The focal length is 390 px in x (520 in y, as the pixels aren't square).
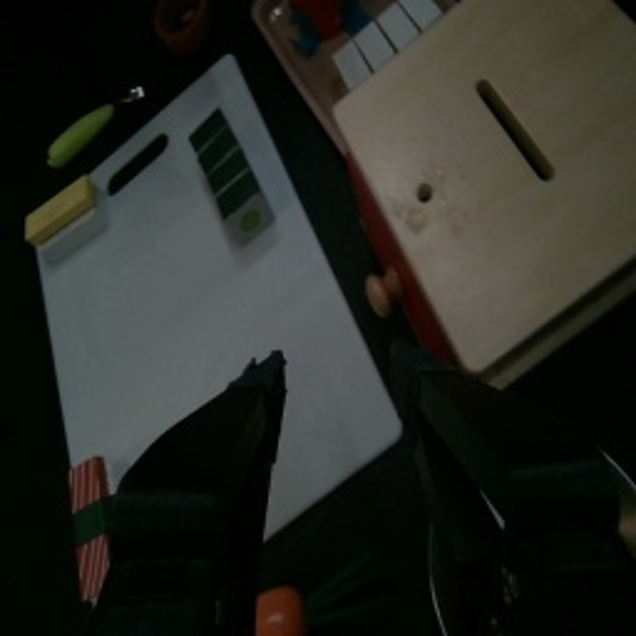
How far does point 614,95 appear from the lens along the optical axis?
194 millimetres

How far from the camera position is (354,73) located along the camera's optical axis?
1.081 feet

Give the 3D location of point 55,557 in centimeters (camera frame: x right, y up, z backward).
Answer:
(-22.2, -15.2, -32.4)

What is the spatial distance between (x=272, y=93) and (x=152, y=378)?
0.234 m

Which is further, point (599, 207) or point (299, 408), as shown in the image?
point (299, 408)

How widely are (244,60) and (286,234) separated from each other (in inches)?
6.70

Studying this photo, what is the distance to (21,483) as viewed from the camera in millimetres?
353

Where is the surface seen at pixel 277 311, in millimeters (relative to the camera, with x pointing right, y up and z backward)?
(-35, 3, -325)

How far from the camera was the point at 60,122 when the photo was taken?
467 millimetres

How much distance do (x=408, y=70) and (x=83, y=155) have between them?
388 mm

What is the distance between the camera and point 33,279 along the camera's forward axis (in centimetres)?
41.5

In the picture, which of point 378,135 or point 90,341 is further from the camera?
point 90,341

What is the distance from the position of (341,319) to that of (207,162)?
15.7cm

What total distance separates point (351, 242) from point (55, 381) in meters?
0.299

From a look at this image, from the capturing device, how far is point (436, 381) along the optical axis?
4.30 inches

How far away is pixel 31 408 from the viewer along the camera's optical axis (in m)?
0.372

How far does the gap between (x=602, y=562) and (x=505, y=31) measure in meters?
0.222

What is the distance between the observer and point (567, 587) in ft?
0.213

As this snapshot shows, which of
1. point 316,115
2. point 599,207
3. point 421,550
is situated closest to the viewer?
point 599,207

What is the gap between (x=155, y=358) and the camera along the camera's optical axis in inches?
13.63

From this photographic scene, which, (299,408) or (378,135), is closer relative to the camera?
(378,135)

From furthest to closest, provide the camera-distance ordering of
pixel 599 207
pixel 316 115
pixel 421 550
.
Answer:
pixel 316 115 → pixel 421 550 → pixel 599 207

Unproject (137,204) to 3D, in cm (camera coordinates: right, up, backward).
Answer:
(-18.6, 8.6, -39.7)
